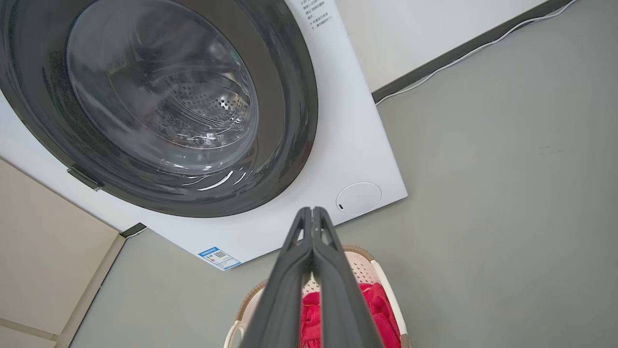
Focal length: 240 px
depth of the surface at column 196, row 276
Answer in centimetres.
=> 80.5 cm from the camera.
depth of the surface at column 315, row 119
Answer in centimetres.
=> 39.4 cm from the camera.
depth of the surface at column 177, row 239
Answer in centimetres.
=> 61.2 cm from the camera.
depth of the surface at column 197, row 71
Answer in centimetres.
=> 38.2 cm from the camera.
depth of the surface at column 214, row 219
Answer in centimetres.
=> 56.6 cm from the camera.
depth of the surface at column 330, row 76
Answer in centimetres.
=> 37.7 cm from the camera.
